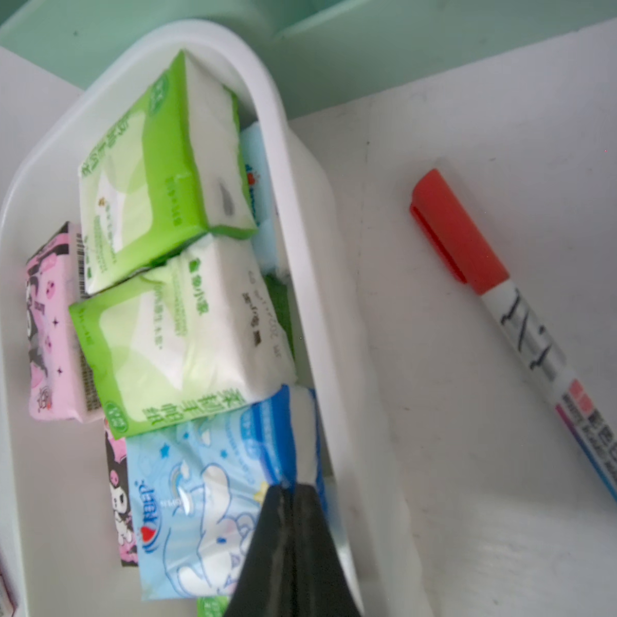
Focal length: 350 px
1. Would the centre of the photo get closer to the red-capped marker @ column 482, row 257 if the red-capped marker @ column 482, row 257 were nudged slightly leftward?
yes
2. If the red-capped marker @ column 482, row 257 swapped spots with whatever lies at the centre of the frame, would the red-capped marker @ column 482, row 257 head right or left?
left
